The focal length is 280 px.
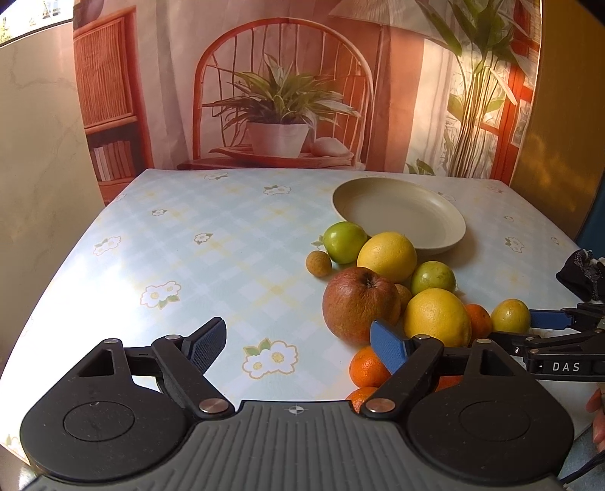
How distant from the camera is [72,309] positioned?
24.2 centimetres

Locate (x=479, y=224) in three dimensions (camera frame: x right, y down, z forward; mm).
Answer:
(303, -52, 397)

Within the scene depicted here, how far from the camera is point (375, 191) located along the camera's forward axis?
0.440 m

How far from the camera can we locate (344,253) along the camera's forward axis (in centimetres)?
29.2

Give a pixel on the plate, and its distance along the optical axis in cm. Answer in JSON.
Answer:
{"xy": [401, 217], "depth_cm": 39.0}

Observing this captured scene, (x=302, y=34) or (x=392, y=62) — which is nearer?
(x=302, y=34)

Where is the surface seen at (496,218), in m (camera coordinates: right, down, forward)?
(0.365, -0.068, 0.419)

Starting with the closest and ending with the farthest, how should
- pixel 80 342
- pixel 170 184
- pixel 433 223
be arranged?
pixel 80 342
pixel 433 223
pixel 170 184

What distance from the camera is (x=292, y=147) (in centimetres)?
62.0

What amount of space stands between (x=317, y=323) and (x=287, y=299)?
4.0cm

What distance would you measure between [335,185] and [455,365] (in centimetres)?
42.4

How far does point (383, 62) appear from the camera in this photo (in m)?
0.493

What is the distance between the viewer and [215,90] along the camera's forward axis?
528 millimetres

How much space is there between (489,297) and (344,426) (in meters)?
0.306

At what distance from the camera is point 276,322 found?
251mm

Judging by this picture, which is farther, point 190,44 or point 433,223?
point 190,44

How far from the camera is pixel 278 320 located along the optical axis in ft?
0.829

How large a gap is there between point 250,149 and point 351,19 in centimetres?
38.6
